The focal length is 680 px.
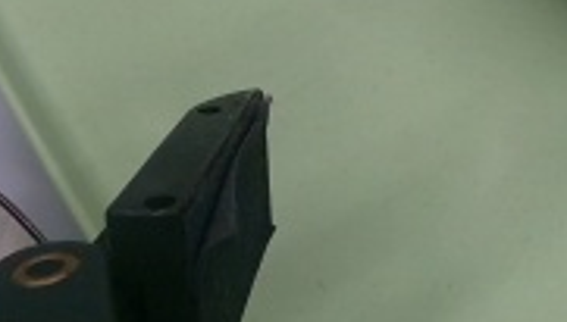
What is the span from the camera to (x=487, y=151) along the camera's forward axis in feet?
0.83

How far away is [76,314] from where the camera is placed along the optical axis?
0.222 ft

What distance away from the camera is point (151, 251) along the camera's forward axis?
0.08 m

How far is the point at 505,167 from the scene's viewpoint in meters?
0.25

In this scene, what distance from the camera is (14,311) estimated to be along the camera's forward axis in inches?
2.71
